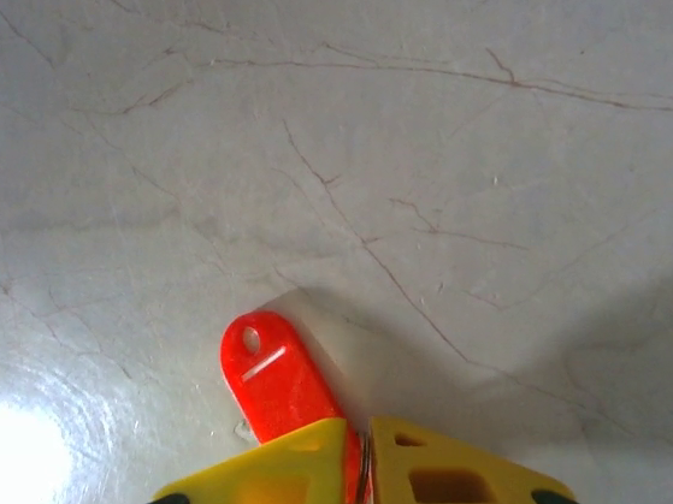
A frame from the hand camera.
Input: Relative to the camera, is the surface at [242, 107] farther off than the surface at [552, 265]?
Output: Yes.
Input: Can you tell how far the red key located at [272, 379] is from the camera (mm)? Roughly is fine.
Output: Around 102 mm.
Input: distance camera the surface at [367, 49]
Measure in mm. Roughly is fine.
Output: Around 91 mm.
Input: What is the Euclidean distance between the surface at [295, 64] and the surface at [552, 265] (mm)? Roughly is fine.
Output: Around 63 mm.
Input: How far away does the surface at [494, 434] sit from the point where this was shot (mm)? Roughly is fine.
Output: Around 89 mm.
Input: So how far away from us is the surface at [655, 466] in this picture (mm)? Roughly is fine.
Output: Around 78 mm.
